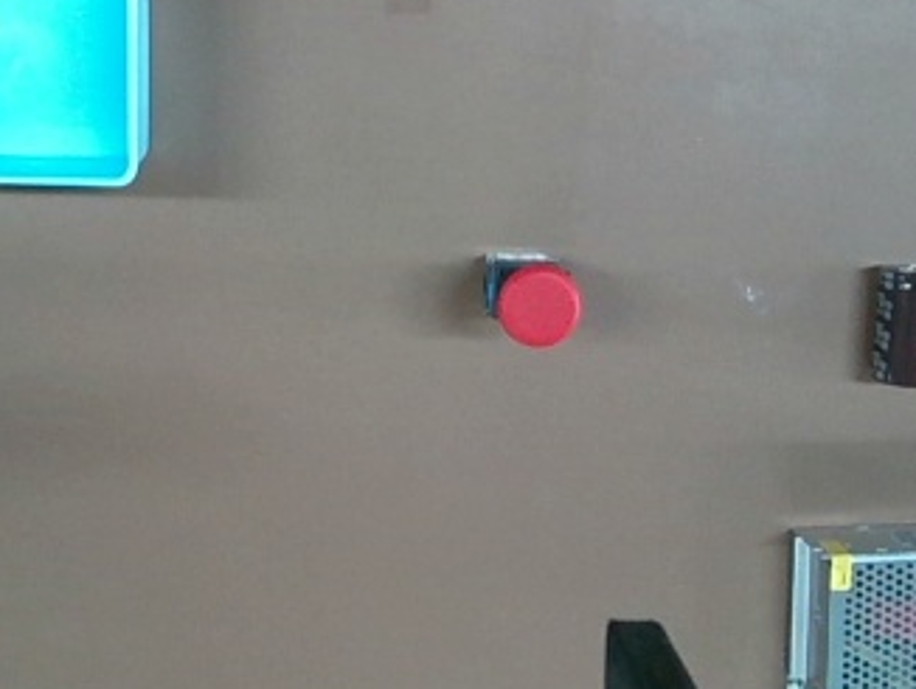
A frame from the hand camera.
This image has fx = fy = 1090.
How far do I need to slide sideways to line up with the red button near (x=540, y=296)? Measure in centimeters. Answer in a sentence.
For the fingers to line up with the red button near (x=540, y=296), the hand should shift 9.2 centimeters to the right.

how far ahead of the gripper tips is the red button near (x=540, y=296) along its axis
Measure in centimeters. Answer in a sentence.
The approach depth from the fingertips to the red button near (x=540, y=296) is about 33.4 centimeters.

